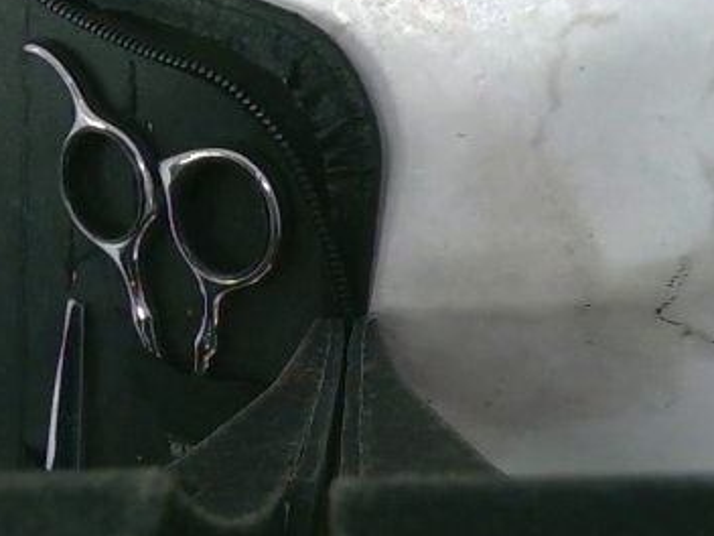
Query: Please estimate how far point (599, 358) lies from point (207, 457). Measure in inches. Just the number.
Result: 3
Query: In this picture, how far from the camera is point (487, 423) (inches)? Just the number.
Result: 6
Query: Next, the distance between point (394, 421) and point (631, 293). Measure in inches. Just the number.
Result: 2
